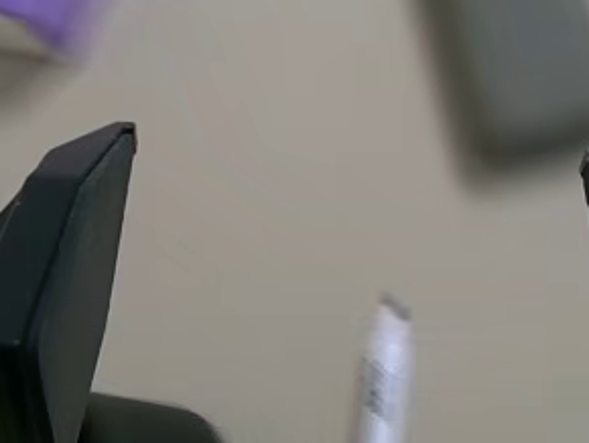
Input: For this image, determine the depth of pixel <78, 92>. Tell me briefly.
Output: Estimated at 40.0 centimetres.
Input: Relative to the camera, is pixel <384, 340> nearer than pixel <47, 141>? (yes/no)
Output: yes
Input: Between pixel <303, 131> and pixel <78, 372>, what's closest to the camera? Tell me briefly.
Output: Pixel <78, 372>, I think.
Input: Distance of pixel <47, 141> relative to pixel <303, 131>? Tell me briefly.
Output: Roughly 13.3 centimetres.
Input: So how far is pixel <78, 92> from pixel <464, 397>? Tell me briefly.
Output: My estimate is 23.5 centimetres.
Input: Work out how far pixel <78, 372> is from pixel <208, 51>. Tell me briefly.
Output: About 30.5 centimetres apart.
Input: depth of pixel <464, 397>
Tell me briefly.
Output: It's roughly 31.8 centimetres from the lens.
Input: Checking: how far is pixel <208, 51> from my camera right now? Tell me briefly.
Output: Approximately 38.6 centimetres.
